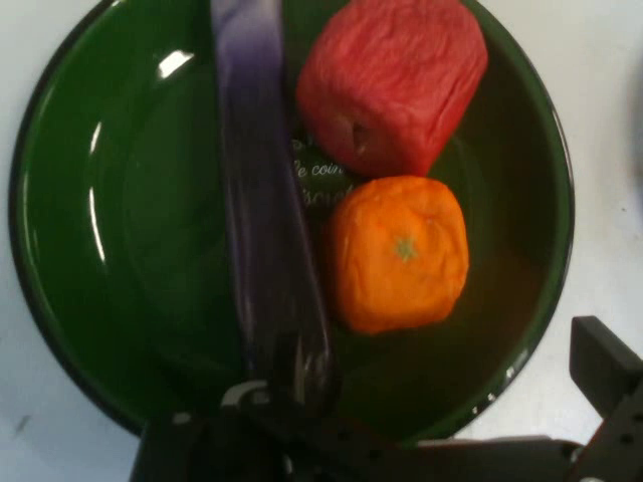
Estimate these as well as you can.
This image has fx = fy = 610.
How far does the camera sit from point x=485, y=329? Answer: Its depth is about 0.265 m.
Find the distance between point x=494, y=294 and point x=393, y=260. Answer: ~0.064 m
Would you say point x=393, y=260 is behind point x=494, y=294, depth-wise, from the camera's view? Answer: No
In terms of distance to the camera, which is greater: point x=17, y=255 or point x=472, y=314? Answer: point x=472, y=314
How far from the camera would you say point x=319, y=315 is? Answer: 0.232 m from the camera.
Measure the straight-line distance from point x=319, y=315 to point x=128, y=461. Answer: Straight line: 0.099 m.
